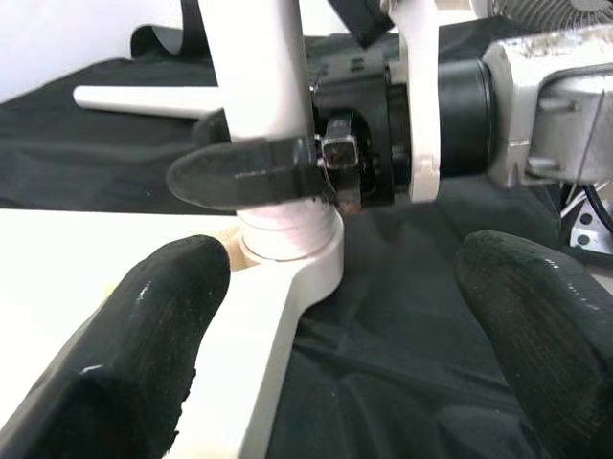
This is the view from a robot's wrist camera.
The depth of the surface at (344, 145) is 0.13m.
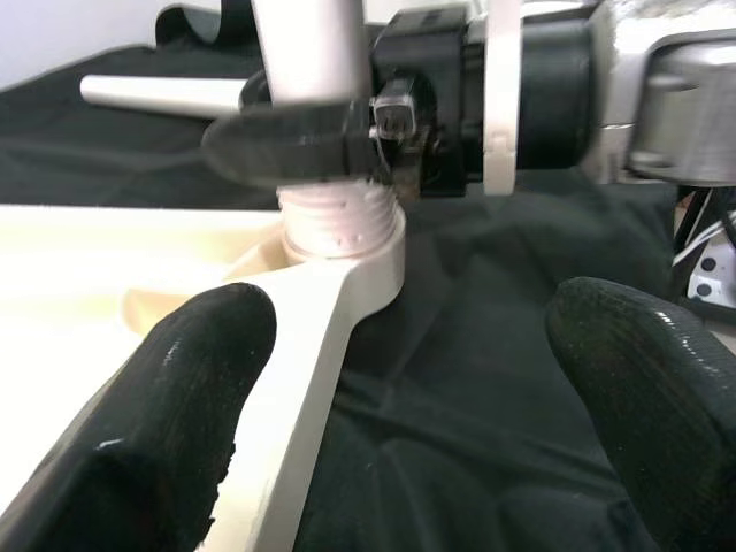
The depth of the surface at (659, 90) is 0.13m.
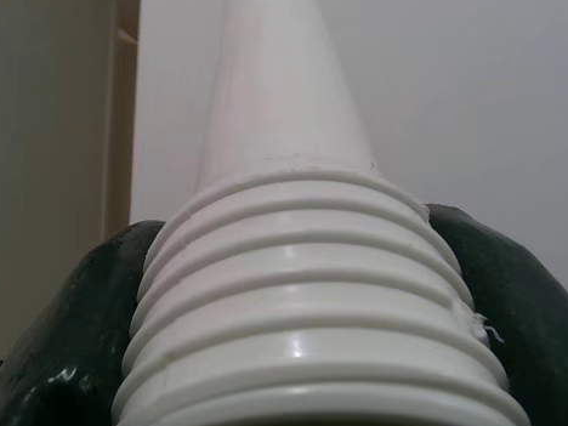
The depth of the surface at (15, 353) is 0.06m.
